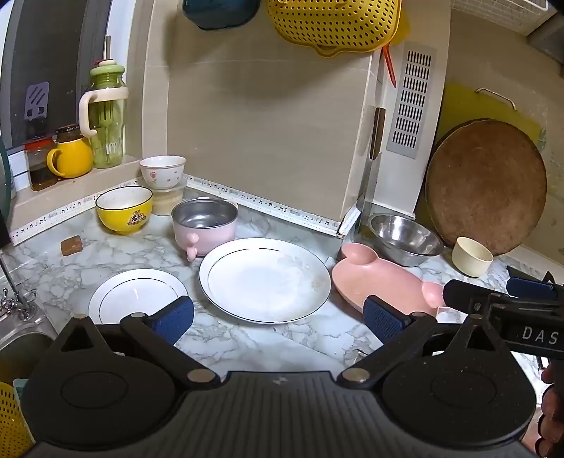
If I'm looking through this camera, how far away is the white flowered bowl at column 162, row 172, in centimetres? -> 51.5 centimetres or so.
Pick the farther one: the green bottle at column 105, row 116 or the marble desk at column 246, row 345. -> Farther: the green bottle
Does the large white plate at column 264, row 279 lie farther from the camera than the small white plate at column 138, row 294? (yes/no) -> Yes.
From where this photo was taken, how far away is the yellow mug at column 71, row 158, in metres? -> The depth is 0.402 metres.
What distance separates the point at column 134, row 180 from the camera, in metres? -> About 0.571 metres from the camera.
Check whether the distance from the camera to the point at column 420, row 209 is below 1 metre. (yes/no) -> Yes.
